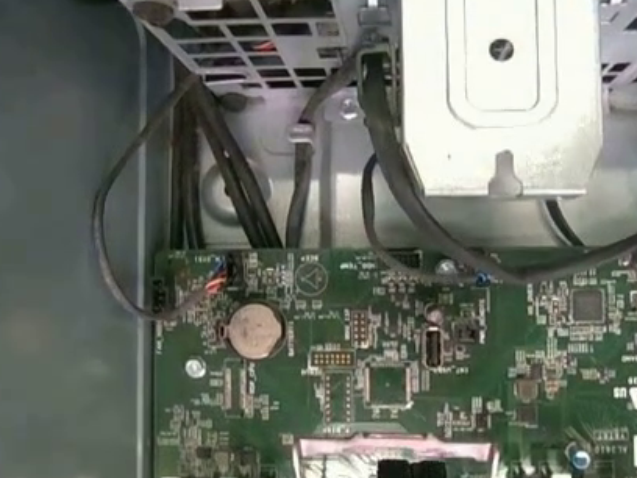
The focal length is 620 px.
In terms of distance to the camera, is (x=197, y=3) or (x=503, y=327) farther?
(x=503, y=327)

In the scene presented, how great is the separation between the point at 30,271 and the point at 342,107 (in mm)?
130

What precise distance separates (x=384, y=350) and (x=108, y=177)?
0.370ft

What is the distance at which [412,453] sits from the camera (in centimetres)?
22.4

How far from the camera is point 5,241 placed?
156 mm

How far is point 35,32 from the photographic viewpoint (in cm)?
17.1

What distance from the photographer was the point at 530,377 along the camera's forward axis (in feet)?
0.725

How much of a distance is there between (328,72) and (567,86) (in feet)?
0.324

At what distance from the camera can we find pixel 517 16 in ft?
0.485

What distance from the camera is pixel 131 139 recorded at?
0.751ft

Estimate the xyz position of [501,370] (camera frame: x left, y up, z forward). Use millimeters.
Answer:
(-68, -49, 223)

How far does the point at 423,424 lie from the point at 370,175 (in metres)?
0.094

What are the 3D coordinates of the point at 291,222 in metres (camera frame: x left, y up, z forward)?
(0.010, 0.006, 0.247)

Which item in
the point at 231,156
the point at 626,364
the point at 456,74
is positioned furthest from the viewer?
the point at 231,156

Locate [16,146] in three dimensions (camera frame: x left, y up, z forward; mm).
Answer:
(75, 23, 161)

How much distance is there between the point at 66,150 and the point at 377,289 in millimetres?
114

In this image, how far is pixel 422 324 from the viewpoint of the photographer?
0.227 metres

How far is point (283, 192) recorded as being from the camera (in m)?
0.254

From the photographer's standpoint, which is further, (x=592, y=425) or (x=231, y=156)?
(x=231, y=156)

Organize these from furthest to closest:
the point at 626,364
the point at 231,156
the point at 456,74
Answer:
the point at 231,156
the point at 626,364
the point at 456,74

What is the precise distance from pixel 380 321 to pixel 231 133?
93mm

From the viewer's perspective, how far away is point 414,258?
228 mm

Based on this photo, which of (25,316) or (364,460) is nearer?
(25,316)
